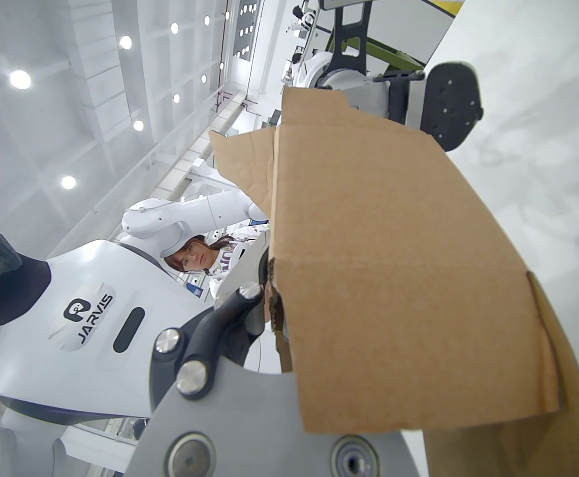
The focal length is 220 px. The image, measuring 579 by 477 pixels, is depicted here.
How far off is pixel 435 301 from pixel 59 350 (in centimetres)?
42.7

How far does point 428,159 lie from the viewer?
9.1 cm

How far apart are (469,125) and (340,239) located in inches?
5.69

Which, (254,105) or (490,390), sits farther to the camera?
(254,105)

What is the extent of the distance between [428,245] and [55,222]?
5465 mm

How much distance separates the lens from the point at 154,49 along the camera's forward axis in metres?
4.086

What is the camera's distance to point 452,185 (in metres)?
0.081

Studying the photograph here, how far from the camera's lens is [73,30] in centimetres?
291.4

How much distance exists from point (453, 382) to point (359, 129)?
0.099m

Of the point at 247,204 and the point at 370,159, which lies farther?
the point at 247,204

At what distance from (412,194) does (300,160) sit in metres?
0.045

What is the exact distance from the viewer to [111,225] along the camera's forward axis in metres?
4.482

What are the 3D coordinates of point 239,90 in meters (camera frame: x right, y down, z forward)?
(-1.394, -4.125, 6.463)

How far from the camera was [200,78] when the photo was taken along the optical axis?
18.824ft

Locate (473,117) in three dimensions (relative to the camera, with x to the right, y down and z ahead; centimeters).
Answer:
(12.2, -7.0, 13.0)

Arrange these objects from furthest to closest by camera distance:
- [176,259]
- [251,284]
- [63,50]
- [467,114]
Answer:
[63,50] → [176,259] → [467,114] → [251,284]

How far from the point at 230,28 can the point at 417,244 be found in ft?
25.890

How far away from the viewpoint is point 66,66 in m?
3.186

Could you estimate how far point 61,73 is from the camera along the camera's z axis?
3.147 m

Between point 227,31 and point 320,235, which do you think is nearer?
point 320,235

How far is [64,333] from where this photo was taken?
269mm

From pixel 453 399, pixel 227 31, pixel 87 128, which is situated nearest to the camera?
pixel 453 399

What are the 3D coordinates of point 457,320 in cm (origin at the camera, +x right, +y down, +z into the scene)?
(4.6, 2.5, 5.4)
